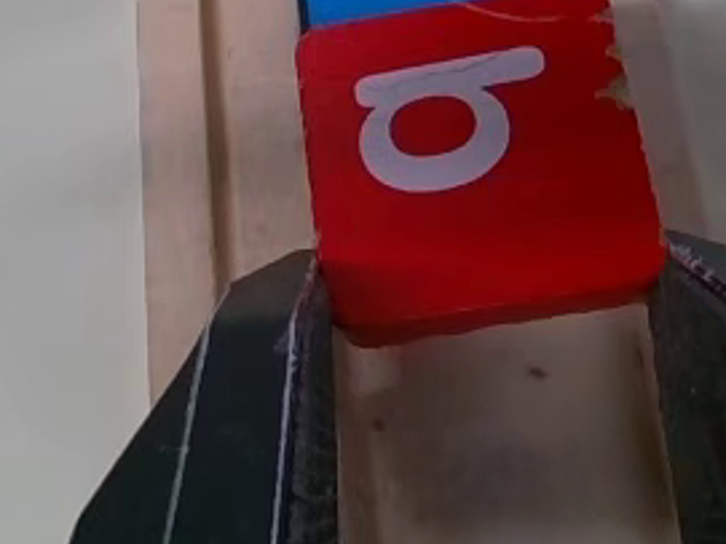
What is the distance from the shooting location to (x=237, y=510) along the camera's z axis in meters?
0.065

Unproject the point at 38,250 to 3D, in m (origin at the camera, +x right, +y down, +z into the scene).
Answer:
(-0.036, -0.002, 0.117)

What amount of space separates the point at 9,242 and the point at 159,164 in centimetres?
1.9

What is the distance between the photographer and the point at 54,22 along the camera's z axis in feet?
0.415

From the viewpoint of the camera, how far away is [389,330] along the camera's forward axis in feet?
0.312

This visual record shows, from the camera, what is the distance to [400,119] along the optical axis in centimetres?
10.1

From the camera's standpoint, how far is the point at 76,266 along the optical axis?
11.7 centimetres

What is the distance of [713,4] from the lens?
0.123m

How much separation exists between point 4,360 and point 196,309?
22 mm

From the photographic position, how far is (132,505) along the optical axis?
66mm

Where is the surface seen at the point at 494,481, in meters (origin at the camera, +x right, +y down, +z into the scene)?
(0.013, 0.020, 0.105)

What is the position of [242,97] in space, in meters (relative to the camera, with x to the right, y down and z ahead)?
(-0.014, -0.020, 0.119)

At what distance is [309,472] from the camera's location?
2.79 inches

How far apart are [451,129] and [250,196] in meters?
0.027

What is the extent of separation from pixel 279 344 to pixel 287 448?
0.011 metres

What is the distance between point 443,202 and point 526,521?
0.106 ft

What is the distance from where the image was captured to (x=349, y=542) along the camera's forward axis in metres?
0.103

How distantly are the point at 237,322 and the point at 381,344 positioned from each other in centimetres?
2.0
